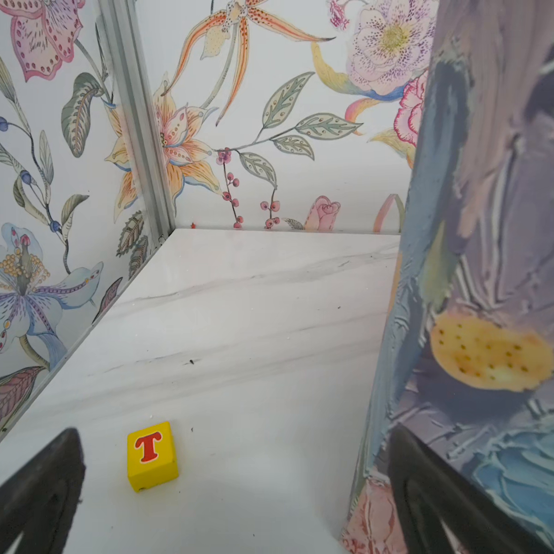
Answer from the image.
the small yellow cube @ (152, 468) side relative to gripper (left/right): left
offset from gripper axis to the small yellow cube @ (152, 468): left 0.051 meters; down 0.106 meters
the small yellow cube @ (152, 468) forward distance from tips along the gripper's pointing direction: 0.063 meters
